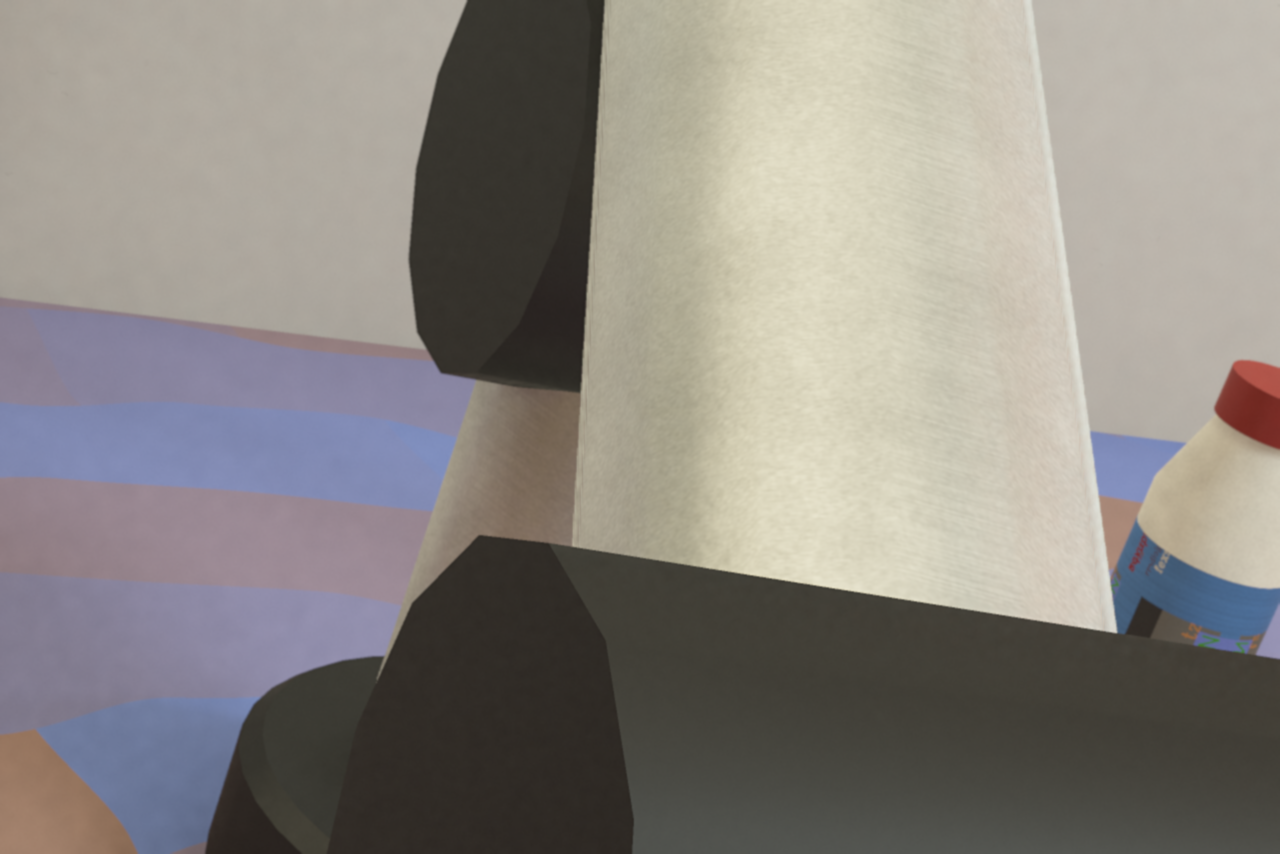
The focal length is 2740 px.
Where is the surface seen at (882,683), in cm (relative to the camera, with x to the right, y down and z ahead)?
(2.3, 2.5, 26.6)

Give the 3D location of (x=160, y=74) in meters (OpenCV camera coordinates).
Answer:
(-0.141, -0.104, 0.809)

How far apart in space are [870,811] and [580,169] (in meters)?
0.235

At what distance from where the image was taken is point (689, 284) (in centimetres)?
34.0

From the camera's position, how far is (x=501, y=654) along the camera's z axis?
277 mm

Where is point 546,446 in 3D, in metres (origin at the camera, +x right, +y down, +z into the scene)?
(-0.018, 0.004, 0.519)

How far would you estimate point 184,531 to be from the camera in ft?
2.355

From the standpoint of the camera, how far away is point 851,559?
297mm

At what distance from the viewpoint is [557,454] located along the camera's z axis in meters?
0.518

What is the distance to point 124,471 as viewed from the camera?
0.739 metres

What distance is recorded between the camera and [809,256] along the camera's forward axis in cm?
33.5

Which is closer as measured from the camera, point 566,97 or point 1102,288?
point 566,97

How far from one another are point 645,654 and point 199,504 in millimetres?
495

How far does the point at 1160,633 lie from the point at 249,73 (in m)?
0.315

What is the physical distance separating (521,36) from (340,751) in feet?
0.517

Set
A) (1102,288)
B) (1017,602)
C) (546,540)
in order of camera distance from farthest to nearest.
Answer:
1. (1102,288)
2. (546,540)
3. (1017,602)

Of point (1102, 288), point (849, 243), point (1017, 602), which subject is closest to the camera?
point (1017, 602)

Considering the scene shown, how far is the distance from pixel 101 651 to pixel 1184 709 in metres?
0.407

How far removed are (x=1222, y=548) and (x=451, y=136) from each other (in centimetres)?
28.1

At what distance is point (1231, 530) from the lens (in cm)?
72.0

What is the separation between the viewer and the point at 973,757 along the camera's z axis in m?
0.265
